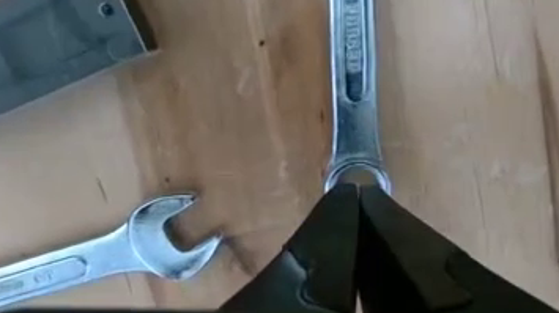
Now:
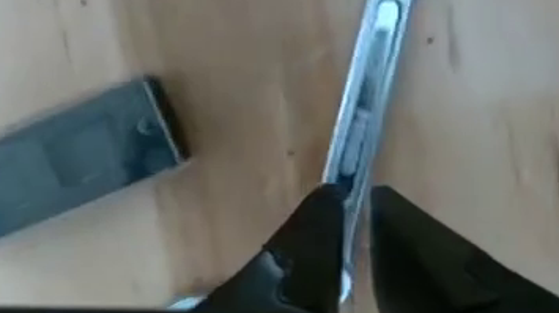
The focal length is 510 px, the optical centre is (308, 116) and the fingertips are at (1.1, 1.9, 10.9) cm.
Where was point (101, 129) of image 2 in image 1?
[56, 14]
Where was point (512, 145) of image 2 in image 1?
[492, 35]
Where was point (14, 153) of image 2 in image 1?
out of view
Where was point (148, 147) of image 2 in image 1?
[110, 34]
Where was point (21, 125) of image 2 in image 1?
out of view
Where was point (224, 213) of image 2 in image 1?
[196, 107]
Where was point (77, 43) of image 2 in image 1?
out of view
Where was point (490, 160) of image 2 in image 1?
[470, 51]
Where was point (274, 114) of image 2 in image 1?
[245, 0]
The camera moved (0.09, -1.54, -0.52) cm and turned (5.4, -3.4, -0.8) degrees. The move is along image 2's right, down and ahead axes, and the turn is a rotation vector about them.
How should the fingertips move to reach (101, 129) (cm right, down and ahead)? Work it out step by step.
In image 1: (56, 14)
Lens distortion: small
With the camera's turn undone = (56, 14) rotated by (-5.4, 3.4, 0.8) degrees = (97, 62)
Disparity in y = 62 − 129 = -67 px
Pixels from centre = 62 − 116 = -54 px
Depth = (focal length × move down − pixels from centre × move ahead) / disparity = (510 × (-1.54) − (-54) × (-0.52)) / (-67) = (-785.4 − 28.08) / (-67) = -813.48 / (-67) = 12.1 cm
Right of the camera = (x − centre x) × depth / focal length = (101 − 308) × 12.1 / 510 = -4.9 cm
Down from the camera = (y − centre y) × depth / focal length = (129 − 116) × 12.1 / 510 = 0.3 cm
Offset = (right, down, depth) − fingertips = (-4.9, 0.3, 12.1) − (1.1, 1.9, 10.9) = (-6.0, -1.6, 1.2) cm
If I closed now, would that point be between the fingertips? no
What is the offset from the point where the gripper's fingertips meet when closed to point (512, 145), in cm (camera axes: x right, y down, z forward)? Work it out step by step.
In image 1: (492, 35)
Lens distortion: small
With the camera's turn undone = (492, 35) rotated by (-5.4, 3.4, 0.8) degrees = (526, 85)
Disparity in y = 85 − 145 = -60 px
Pixels from centre = 85 − 116 = -31 px
Depth = (focal length × move down − pixels from centre × move ahead) / disparity = (510 × (-1.54) − (-31) × (-0.52)) / (-60) = (-785.4 − 16.12) / (-60) = -801.52 / (-60) = 13.4 cm
Right of the camera = (x − centre x) × depth / focal length = (512 − 308) × 13.4 / 510 = 5.4 cm
Down from the camera = (y − centre y) × depth / focal length = (145 − 116) × 13.4 / 510 = 0.8 cm
Offset = (right, down, depth) − fingertips = (5.4, 0.8, 13.4) − (1.1, 1.9, 10.9) = (4.3, -1.1, 2.5) cm
If I closed now, would that point be between the fingertips? no
